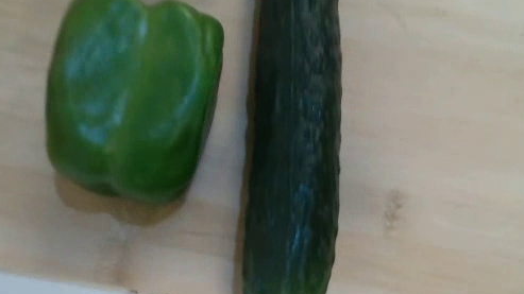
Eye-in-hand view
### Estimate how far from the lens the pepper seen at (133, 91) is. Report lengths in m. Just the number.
0.240

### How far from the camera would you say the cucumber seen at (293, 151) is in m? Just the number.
0.251

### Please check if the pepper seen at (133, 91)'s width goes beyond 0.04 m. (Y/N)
Y

